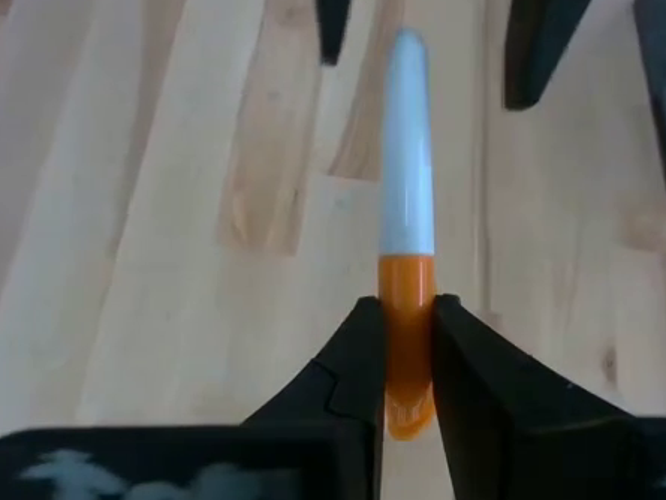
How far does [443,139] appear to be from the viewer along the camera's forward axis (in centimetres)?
27.7

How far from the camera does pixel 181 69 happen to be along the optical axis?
277 millimetres

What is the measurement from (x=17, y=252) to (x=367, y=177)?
0.175 meters

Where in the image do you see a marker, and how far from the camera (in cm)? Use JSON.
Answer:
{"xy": [406, 153], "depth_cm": 10.5}

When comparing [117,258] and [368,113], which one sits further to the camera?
[368,113]

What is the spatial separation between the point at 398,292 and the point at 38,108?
0.249 m

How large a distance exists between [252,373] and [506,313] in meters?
0.132

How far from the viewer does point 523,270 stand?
0.258 metres

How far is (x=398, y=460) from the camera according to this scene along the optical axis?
0.228m

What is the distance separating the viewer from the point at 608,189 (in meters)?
0.276

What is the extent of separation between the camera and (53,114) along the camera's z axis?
0.866 feet

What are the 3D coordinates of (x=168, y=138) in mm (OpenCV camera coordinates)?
(-87, -59, 265)

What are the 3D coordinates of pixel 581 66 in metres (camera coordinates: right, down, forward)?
(0.160, -0.118, 0.300)

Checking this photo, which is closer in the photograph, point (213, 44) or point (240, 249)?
point (240, 249)

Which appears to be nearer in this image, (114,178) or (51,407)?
(51,407)

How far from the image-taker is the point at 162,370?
23.2cm

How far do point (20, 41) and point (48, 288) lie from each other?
0.141 metres

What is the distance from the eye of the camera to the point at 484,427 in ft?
0.236
